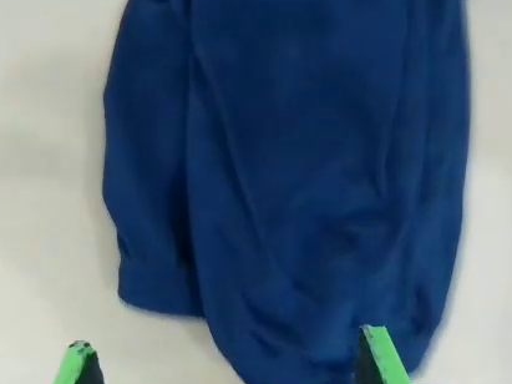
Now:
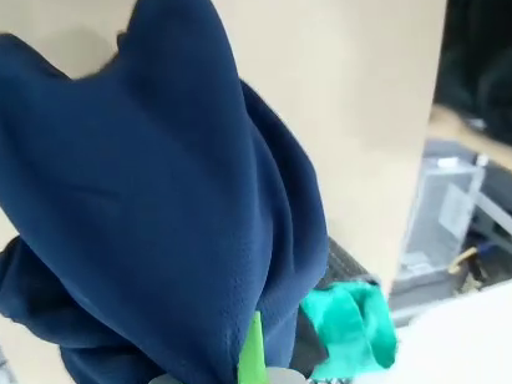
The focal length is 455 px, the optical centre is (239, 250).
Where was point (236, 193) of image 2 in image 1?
moved
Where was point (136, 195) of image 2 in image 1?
moved
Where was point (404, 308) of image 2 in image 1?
out of view
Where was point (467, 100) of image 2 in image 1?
out of view
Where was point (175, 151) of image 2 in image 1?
moved
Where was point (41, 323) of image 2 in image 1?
moved
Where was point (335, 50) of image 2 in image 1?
[492, 249]
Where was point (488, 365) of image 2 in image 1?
out of view
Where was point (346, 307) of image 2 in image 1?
out of view
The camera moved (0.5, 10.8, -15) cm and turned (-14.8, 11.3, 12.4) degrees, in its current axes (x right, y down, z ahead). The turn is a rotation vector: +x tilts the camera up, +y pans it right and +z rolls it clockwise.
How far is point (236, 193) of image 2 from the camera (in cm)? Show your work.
In image 1: it moved, so can't triangulate
Depth ≈ 12.8 cm
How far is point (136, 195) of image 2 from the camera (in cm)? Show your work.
In image 1: it moved, so can't triangulate
Depth ≈ 12.7 cm
